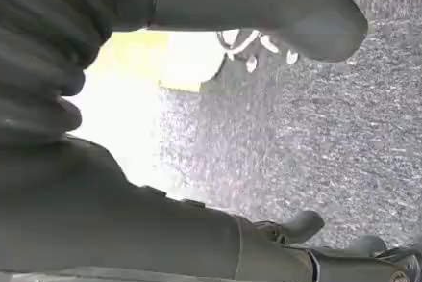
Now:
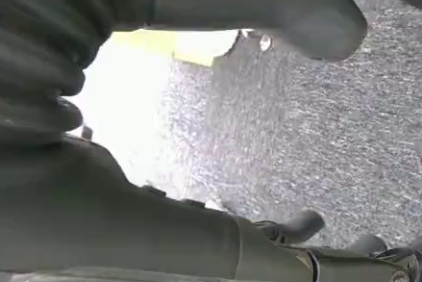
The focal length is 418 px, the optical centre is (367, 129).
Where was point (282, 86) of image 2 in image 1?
[270, 105]
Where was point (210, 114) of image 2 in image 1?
[199, 139]
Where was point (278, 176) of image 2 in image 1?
[272, 195]
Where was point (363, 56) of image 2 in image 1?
[349, 68]
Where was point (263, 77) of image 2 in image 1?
[252, 98]
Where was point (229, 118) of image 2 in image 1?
[219, 142]
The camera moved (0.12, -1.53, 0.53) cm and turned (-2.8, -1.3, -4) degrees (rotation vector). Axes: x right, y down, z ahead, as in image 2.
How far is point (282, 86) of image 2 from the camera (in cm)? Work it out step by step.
In image 1: (270, 105)
Lens distortion: small
Without the rotation = (270, 105) rotated by (2.8, 1.3, 4) degrees = (282, 78)
Parallax in y = 78 - 86 = -8 px, too small to triangulate
Depth ≈ 83.5 cm
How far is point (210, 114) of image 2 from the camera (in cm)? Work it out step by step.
In image 1: (199, 139)
Lens distortion: small
Without the rotation = (199, 139) rotated by (2.8, 1.3, 4) degrees = (210, 107)
Parallax in y = 107 - 114 = -7 px, too small to triangulate
Depth ≈ 104.2 cm
